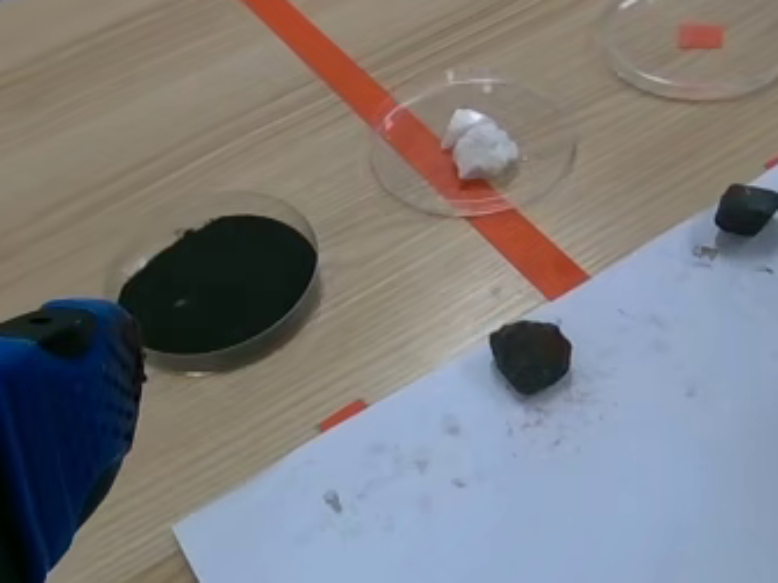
The width across the rock seen at (530, 351) works out to 3 centimetres.
